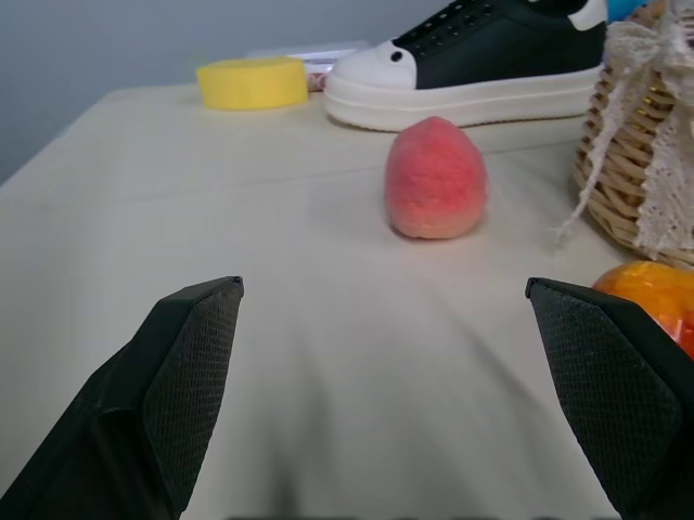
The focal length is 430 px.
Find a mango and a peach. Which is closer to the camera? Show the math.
Mango: pixel (650, 298), depth ≈ 15.0 cm
Peach: pixel (436, 179), depth ≈ 22.4 cm
Comparison: 15.0 < 22.4
Closer to the camera: mango
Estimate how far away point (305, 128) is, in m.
0.437
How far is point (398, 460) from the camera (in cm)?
14.3
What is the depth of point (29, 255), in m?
0.268
